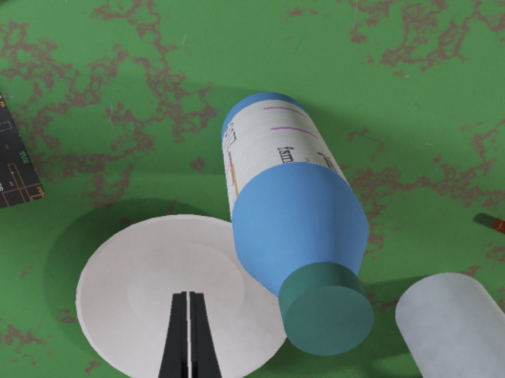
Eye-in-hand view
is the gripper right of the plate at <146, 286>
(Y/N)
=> Y
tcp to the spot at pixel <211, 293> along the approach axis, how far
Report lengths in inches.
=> 7.4 in.
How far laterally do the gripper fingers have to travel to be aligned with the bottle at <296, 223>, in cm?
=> Something like 4.2 cm right.
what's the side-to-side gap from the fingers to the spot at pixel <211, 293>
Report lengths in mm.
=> For the spot at pixel <211, 293>: 19 mm right.
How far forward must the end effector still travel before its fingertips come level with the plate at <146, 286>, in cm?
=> 18.9 cm.
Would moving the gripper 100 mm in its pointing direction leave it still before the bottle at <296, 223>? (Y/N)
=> N
